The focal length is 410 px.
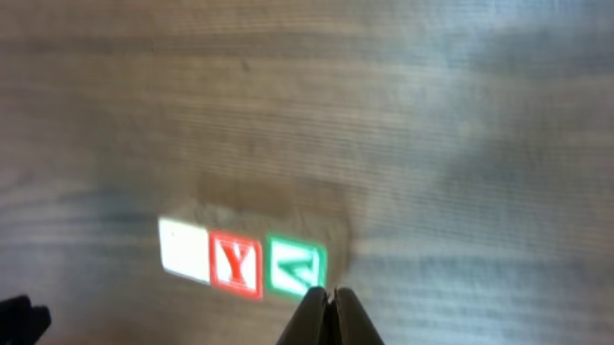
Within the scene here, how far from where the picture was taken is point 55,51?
25.9 centimetres

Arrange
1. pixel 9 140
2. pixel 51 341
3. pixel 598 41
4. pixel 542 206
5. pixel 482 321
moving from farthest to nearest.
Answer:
1. pixel 51 341
2. pixel 9 140
3. pixel 482 321
4. pixel 542 206
5. pixel 598 41

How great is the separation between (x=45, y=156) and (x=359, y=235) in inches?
8.90

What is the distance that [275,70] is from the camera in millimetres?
198

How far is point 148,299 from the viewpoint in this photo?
281 millimetres

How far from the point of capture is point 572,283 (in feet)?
0.542

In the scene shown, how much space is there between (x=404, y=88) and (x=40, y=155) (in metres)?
0.255

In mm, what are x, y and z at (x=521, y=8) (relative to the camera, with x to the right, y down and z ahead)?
(81, -62, 148)

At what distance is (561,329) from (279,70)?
17.1 cm

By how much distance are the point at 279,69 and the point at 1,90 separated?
21.8 centimetres

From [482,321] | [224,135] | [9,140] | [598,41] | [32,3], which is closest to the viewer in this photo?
[598,41]

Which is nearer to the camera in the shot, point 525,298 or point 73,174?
point 525,298

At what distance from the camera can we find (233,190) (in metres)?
0.228

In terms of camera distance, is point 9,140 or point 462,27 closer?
point 462,27

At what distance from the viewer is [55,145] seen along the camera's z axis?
0.282 meters

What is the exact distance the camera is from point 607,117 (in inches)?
5.73

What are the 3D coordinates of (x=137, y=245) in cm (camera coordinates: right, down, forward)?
(-10.8, 4.7, 27.2)

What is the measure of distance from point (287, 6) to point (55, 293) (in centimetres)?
28.4

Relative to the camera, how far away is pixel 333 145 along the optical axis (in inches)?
7.70

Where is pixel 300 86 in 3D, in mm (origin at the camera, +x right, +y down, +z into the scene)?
(-3, -41, 195)

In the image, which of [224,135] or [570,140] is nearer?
[570,140]

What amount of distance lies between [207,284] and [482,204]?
16.6cm

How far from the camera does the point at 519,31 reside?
0.150 meters
